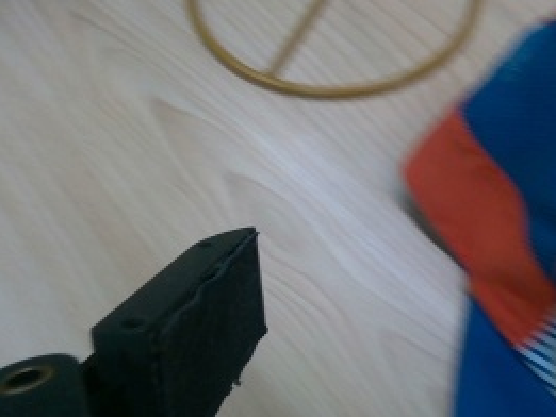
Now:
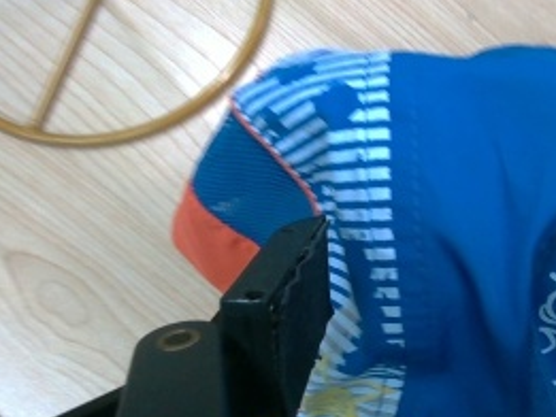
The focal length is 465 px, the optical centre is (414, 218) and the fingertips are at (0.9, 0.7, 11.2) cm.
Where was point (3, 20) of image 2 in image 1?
out of view
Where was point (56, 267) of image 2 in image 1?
[274, 194]
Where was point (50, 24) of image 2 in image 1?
[289, 1]
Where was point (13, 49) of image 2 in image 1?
[258, 17]
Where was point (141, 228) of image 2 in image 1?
[355, 171]
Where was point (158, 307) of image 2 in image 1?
[363, 240]
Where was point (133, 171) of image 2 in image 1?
[351, 123]
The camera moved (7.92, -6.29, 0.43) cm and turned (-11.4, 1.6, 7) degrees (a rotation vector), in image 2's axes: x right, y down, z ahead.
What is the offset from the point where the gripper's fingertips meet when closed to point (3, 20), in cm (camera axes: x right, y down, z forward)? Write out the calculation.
In image 1: out of view, so can't triangulate
Depth ≈ 21.2 cm
Right of the camera ≈ -18.9 cm
Down from the camera ≈ -9.1 cm
Offset = (right, down, depth) - fingertips = (-18.9, -9.1, 21.2) - (0.9, 0.7, 11.2) = (-19.8, -9.8, 10.0) cm
Would closing now pinch that exact spot? no
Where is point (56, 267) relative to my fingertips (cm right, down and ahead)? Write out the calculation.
In image 1: (274, 194)
Lens distortion: small
Without the rotation = (274, 194) rotated by (11.4, -1.6, -7) degrees = (248, 118)
Shift in x = 248 - 56 = 192 px
Pixels from centre = 248 - 414 = -166 px
Depth = (focal length · move right - pixels from centre · move ahead) / shift = (465 · 7.92 - (-166) · 0.43) / 192 = (3682.8 - (-71.38)) / 192 = 3754.18 / 192 = 19.6 cm
Right of the camera ≈ -15.3 cm
Down from the camera ≈ 2.1 cm
Offset = (right, down, depth) - fingertips = (-15.3, 2.1, 19.6) - (0.9, 0.7, 11.2) = (-16.2, 1.4, 8.4) cm
Would closing now pinch that exact spot? no
